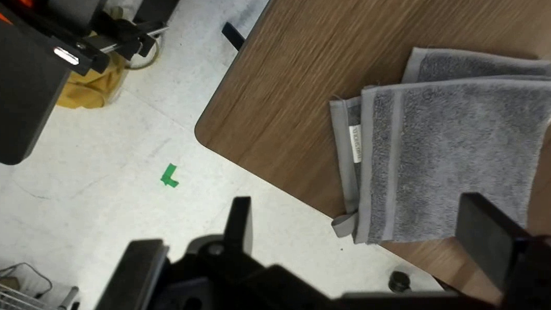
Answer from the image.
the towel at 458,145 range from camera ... 14.3 in
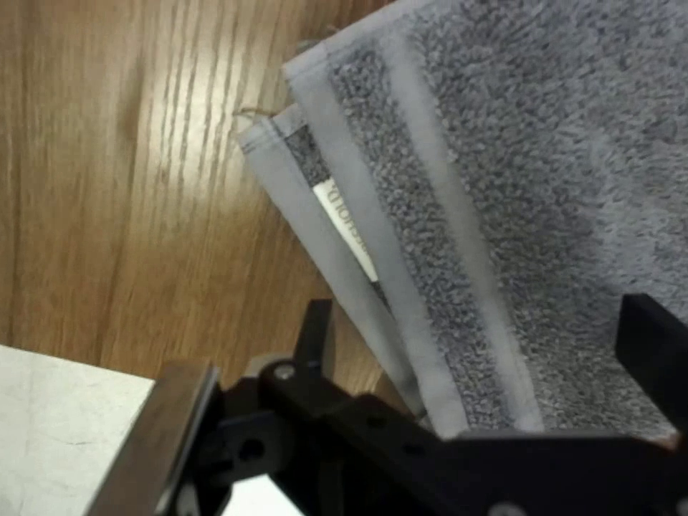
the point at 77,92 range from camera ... 7.1 in
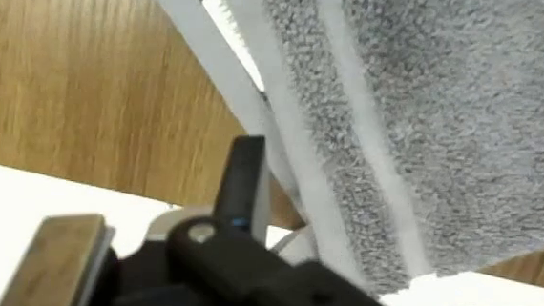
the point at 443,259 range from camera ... 10.9 in
